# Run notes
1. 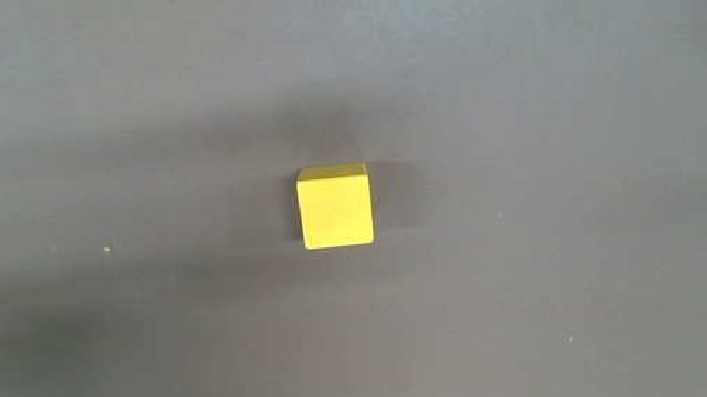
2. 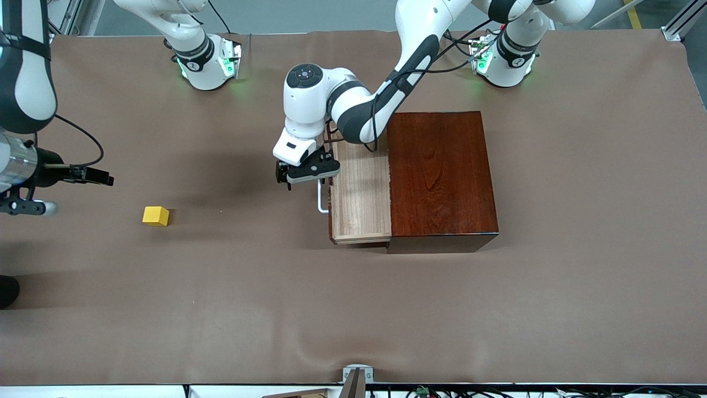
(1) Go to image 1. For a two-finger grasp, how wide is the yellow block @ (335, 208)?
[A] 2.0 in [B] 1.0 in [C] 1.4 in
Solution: A
